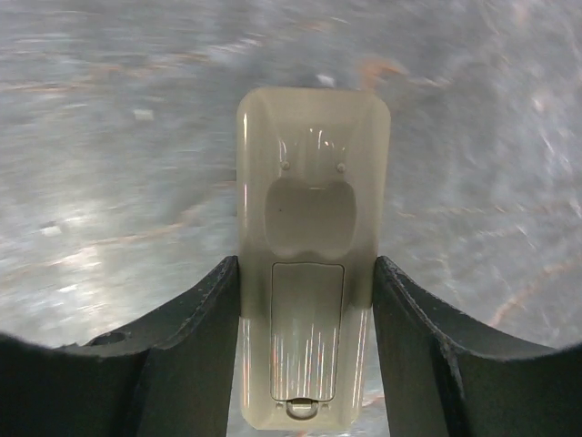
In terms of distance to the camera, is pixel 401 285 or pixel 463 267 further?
pixel 463 267

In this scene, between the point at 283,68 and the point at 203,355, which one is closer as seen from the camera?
the point at 203,355

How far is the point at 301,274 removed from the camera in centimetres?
13.6

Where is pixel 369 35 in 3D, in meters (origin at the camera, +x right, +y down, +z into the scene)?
(0.032, -0.075, 0.158)

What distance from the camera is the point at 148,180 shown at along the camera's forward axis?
15.7 cm

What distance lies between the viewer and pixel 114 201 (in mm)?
157

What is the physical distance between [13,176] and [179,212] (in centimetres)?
6.1

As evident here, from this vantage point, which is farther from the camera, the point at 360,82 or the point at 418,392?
the point at 360,82

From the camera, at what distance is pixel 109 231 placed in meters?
0.16

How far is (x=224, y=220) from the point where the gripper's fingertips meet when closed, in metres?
0.04

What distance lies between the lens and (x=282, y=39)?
154mm

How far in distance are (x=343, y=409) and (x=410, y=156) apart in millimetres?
108

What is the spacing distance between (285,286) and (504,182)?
0.12 metres

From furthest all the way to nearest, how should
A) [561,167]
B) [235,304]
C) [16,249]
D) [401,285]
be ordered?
[561,167]
[16,249]
[235,304]
[401,285]

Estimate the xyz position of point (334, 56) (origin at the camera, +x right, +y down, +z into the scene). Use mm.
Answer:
(18, -65, 158)

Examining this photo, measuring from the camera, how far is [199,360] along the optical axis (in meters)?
0.09

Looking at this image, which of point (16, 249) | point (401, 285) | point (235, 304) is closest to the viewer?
point (401, 285)

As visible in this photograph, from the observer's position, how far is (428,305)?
94 mm

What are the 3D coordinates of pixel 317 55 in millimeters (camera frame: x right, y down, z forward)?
(11, -65, 157)

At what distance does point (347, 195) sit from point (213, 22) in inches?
3.32

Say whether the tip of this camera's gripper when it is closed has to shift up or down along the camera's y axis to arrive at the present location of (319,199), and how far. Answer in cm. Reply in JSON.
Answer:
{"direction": "up", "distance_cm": 2.3}

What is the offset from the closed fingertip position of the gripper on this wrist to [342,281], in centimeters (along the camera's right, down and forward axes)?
(1.1, 0.5, -1.3)

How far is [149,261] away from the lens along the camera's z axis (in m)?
0.16

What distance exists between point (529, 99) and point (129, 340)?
187 mm

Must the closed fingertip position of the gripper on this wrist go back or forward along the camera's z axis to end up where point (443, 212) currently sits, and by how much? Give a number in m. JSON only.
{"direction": "forward", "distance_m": 0.027}

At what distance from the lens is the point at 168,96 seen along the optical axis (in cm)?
15.3

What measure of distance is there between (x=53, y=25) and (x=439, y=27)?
0.15m
